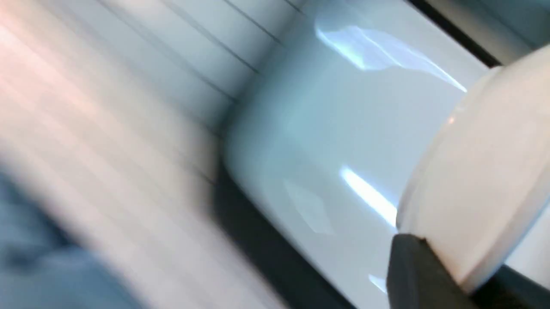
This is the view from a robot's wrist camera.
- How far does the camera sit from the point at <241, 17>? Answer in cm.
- 38.8 cm
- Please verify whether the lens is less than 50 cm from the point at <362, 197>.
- yes
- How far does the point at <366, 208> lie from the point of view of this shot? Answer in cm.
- 35.7 cm
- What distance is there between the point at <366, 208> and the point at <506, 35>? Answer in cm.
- 22.8 cm
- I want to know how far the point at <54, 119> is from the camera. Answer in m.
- 0.375 m
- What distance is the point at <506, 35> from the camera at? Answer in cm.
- 39.2 cm
